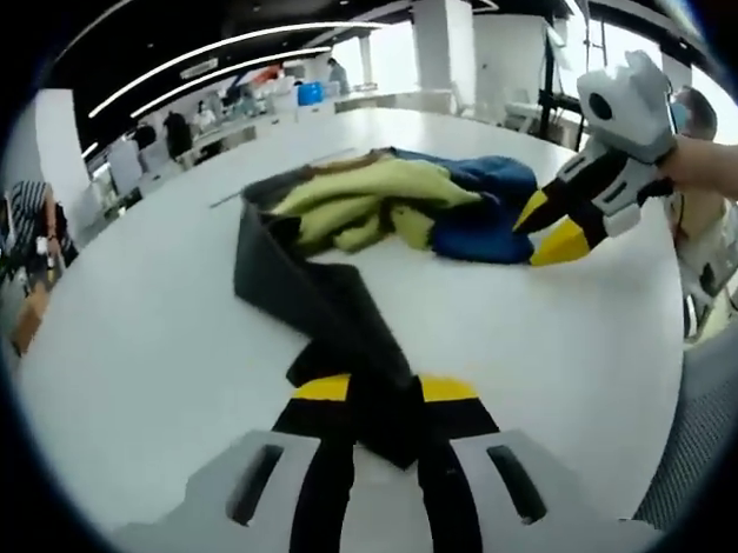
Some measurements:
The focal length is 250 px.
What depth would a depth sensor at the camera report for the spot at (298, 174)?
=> 12.7 inches.
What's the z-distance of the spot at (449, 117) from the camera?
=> 25.0 inches.
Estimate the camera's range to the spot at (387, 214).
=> 8.4 inches.
